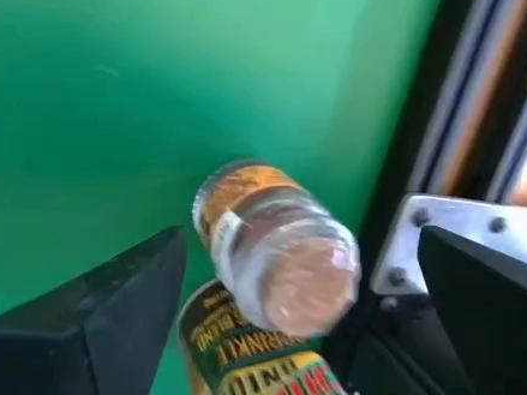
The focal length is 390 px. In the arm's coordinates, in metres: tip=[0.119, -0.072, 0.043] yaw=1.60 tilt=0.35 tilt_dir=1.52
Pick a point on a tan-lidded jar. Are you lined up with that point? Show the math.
Tan-lidded jar: at (279, 251)
Where the gripper would land: (305, 239)
Offset right in the image ≈ -0.007 m
Offset up in the image ≈ -0.003 m
Image right, in the arm's axes = (cos(yaw), sin(yaw)) = (cos(1.60), sin(1.60)) = (-0.029, 1.000)
Image up, in the arm's axes = (-sin(yaw), cos(yaw)) = (-1.000, -0.029)
Move = offset right × image right + offset up × image up = -0.007 × (-0.029, 1.000) + (-0.003) × (-1.000, -0.029) = (0.003, -0.007) m
Target = tip + move = (0.119, -0.072) + (0.003, -0.007) = (0.122, -0.079) m
Length of the move = √(0.003² + (-0.007)²) = 0.008 m
Lined up (within 0.02 m)? 0.008 < 0.02, so yes
